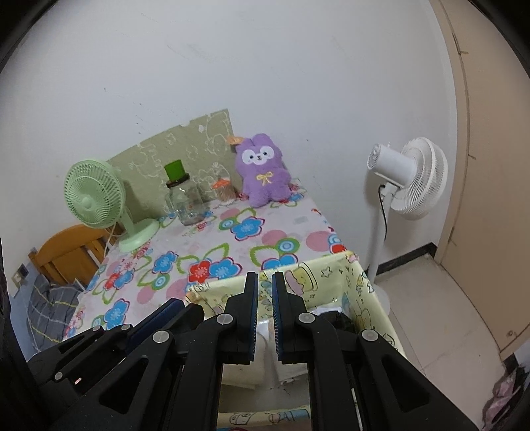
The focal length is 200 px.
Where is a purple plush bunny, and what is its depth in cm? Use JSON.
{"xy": [263, 169], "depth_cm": 54.4}
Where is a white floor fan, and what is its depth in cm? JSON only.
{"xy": [407, 179], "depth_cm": 52.1}
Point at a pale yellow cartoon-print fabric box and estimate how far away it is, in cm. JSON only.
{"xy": [335, 272], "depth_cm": 22.5}
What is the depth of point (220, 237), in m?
0.491
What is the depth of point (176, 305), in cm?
13.5
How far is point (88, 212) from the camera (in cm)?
41.6
